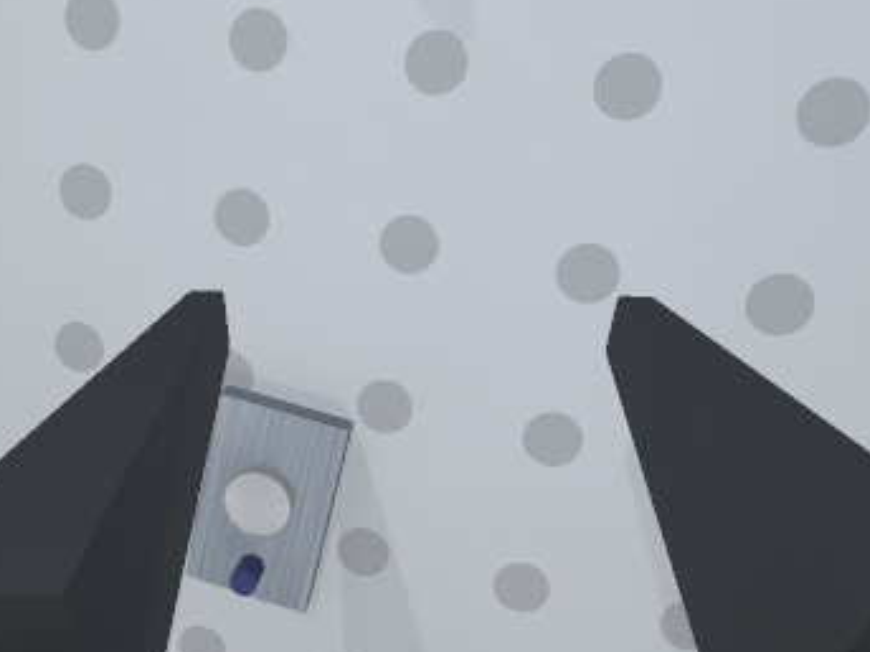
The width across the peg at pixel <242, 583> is 1.0 cm.
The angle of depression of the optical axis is 74 degrees.
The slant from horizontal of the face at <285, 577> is 0 degrees.
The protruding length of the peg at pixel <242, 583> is 1.1 cm.
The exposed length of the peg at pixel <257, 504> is 0.7 cm.
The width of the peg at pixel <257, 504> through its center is 2.4 cm.
